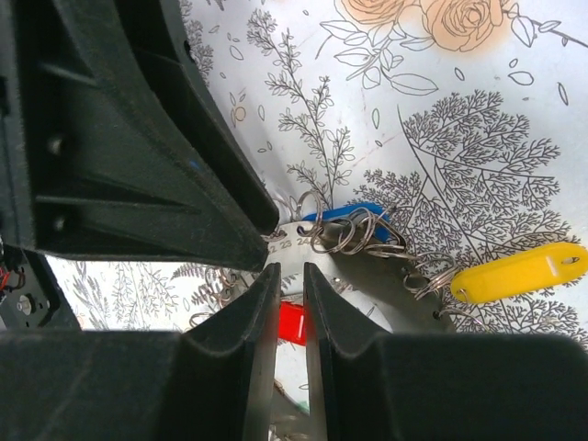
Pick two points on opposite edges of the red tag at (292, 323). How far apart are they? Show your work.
Real size ≈ 2.2 cm
Edges: (292, 304), (292, 342)
Size in the image = 342 - 304 = 38 px
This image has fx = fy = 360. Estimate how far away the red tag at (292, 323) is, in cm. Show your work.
Distance from the camera = focal length × real size / size in the image = 360 × 2.2 / 38 = 20.8 cm
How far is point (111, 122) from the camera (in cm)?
10.7
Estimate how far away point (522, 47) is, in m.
0.133
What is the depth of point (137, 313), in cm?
26.9
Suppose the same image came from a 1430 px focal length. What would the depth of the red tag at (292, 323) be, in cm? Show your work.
Distance from the camera = focal length × real size / size in the image = 1430 × 2.2 / 38 = 82.8 cm
